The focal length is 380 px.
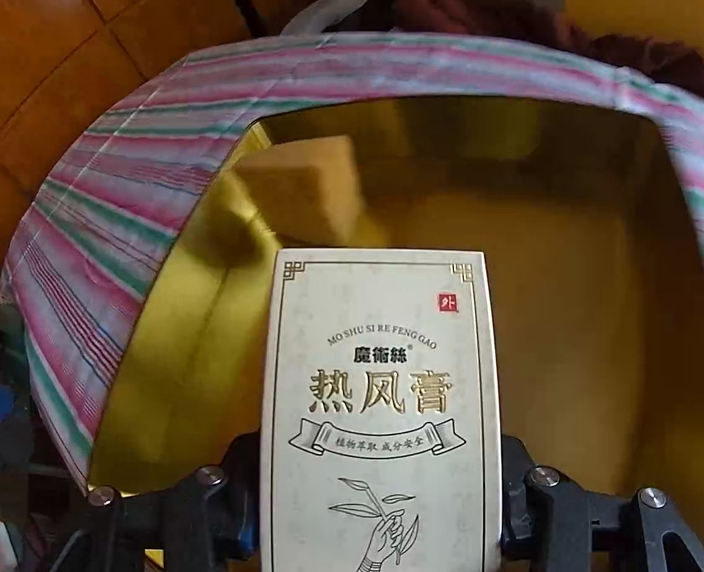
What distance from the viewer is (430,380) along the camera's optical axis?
0.265ft

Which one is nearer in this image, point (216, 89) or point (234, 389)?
point (234, 389)

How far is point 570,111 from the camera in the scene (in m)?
0.171

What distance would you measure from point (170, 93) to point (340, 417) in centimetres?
61.4

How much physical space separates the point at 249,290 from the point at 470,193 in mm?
153

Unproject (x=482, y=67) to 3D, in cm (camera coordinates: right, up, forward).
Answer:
(11.5, 20.1, 29.2)

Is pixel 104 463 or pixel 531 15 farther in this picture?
pixel 531 15

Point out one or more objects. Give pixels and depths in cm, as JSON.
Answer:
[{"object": "yellow sponge", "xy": [303, 189], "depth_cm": 20.5}, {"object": "striped cloth", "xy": [86, 214], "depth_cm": 39.7}, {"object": "cream box", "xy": [381, 445], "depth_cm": 7.5}, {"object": "gold tray", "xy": [681, 301], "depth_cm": 12.0}]

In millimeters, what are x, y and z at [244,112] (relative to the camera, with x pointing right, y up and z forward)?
(-118, 187, 371)

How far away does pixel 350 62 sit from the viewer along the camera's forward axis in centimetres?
35.9

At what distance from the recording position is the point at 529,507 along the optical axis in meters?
0.069

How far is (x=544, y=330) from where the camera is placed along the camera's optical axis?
170mm

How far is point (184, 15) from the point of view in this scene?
2.423 ft

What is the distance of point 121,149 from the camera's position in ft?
1.509

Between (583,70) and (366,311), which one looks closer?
(366,311)

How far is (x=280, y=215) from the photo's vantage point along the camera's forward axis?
23.0 centimetres

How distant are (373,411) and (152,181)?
0.392 metres
